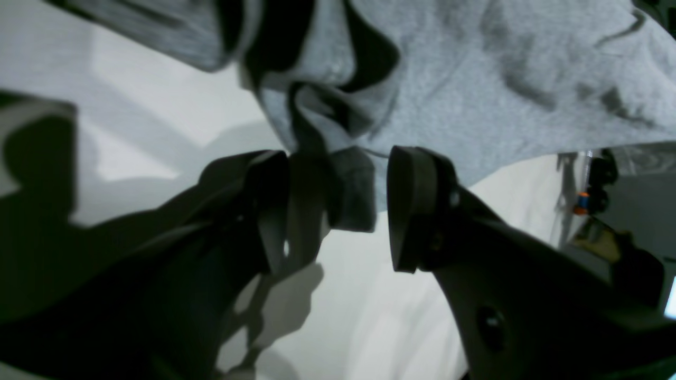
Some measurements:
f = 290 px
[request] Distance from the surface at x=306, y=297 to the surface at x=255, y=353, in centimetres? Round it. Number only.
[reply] 3
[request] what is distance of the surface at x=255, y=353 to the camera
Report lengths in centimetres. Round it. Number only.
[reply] 13
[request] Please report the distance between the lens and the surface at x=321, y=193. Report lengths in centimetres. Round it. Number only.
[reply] 13
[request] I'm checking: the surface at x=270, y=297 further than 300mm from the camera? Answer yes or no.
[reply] no
